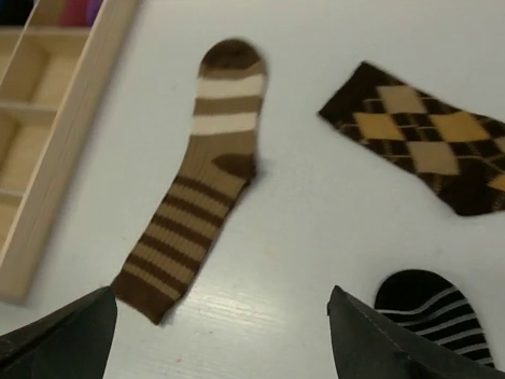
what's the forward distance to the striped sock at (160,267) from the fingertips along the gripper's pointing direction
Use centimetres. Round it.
~18 cm
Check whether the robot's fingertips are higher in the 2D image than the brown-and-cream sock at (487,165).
no
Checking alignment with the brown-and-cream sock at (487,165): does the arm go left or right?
right
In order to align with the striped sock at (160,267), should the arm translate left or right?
left
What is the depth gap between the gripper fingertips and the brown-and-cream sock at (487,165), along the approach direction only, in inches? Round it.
~9 in
